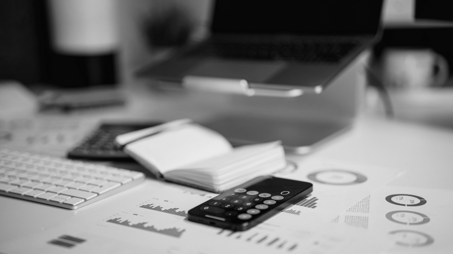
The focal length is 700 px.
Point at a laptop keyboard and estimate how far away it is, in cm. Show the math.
Pixel: (278, 50)
Endpoints: (192, 50), (356, 46)
Size in pixels = √((356 − 192)² + (50 − 46)²) = 164 px
True size ≈ 23.1 cm
Depth = focal length × true size / size in pixels = 700 × 23.1 / 164 = 98.6 cm
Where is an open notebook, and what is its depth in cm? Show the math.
Pixel: (200, 155)
Endpoints: (116, 143), (283, 166)
Size in pixels = √((283 − 116)² + (166 − 143)²) = 169 px
True size ≈ 18.9 cm
Depth = focal length × true size / size in pixels = 700 × 18.9 / 169 = 78.3 cm
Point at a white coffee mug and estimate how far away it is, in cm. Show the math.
Pixel: (414, 68)
Endpoints: (381, 66), (448, 70)
Size in pixels = √((448 − 381)² + (70 − 66)²) = 67 px
True size ≈ 11.2 cm
Depth = focal length × true size / size in pixels = 700 × 11.2 / 67 = 117.0 cm
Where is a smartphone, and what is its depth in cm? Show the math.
Pixel: (249, 203)
Endpoints: (189, 220), (312, 185)
Size in pixels = √((312 − 189)² + (220 − 185)²) = 128 px
True size ≈ 12.3 cm
Depth = focal length × true size / size in pixels = 700 × 12.3 / 128 = 67.3 cm
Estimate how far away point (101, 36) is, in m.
1.296
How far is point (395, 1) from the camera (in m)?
1.064
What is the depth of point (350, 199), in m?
0.703
